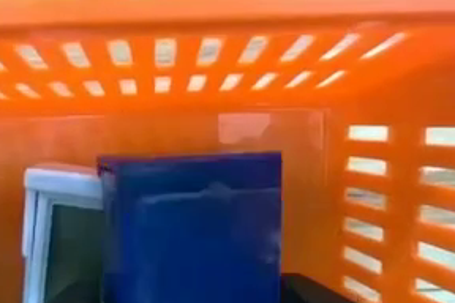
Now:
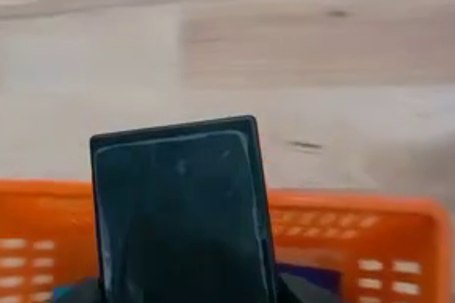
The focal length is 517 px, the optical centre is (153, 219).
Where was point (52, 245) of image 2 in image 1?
out of view
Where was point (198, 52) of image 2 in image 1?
out of view
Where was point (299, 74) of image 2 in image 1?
out of view
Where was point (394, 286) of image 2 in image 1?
[418, 175]
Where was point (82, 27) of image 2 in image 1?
out of view
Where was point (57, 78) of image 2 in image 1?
out of view
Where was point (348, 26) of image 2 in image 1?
out of view
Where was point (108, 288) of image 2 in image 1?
on the gripper
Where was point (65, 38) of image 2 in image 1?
out of view
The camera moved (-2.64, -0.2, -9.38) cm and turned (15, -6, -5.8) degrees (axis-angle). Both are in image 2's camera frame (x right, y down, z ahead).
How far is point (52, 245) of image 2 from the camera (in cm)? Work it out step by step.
Match in image 1: out of view, so can't triangulate
Estimated depth ≈ 22.0 cm
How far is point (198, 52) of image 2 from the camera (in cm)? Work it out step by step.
Match in image 1: out of view, so can't triangulate
Estimated depth ≈ 23.1 cm
